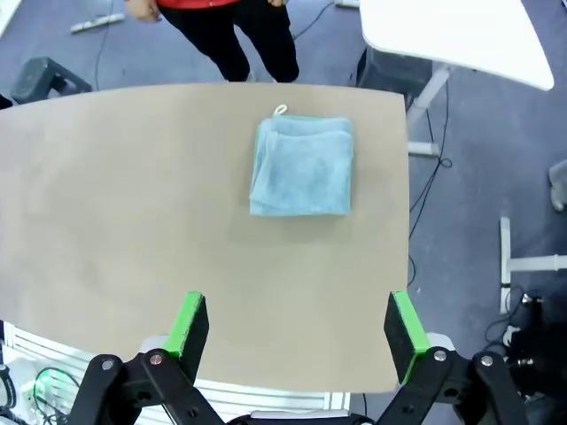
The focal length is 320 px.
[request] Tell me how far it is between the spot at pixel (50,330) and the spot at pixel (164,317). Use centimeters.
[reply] A straight line from the spot at pixel (50,330) to the spot at pixel (164,317) would be 31.5 centimeters long.
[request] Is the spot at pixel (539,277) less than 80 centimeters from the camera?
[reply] No
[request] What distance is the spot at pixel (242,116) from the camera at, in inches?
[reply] In camera coordinates, the spot at pixel (242,116) has a depth of 24.4 inches.
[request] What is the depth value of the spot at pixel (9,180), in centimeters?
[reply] In camera coordinates, the spot at pixel (9,180) has a depth of 62.5 centimeters.
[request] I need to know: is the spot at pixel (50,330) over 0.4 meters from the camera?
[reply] Yes
